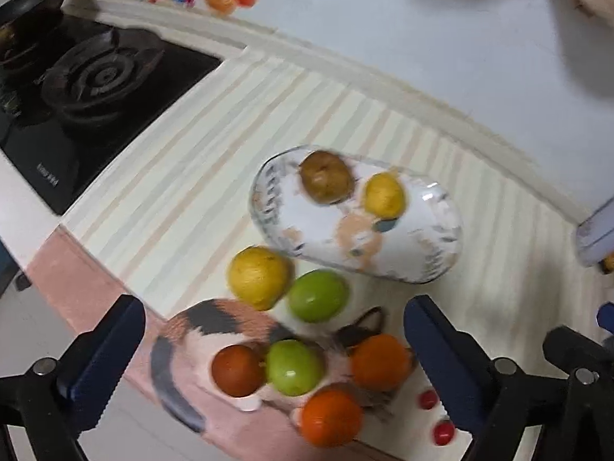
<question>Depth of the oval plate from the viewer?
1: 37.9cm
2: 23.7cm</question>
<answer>1</answer>
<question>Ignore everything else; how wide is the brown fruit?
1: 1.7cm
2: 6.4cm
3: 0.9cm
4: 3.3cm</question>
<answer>2</answer>
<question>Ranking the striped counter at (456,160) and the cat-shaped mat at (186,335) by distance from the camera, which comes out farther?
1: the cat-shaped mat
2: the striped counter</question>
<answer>2</answer>
